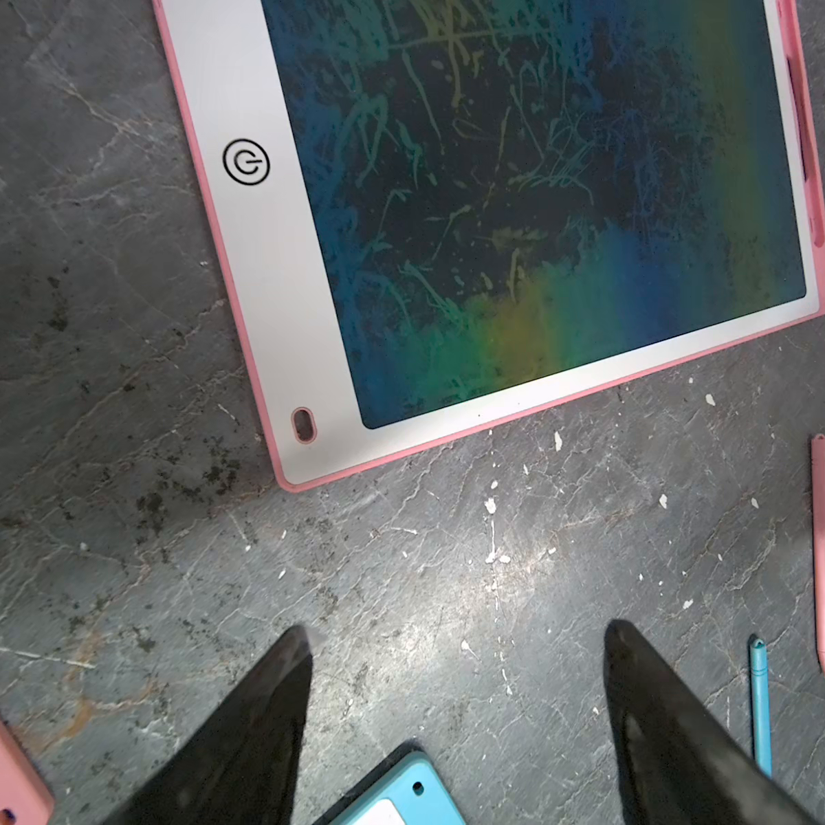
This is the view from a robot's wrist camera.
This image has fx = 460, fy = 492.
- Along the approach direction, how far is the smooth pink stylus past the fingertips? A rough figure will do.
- 0.11 meters.
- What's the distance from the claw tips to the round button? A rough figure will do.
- 0.14 meters.
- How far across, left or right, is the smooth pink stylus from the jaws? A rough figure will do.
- 0.19 meters right.
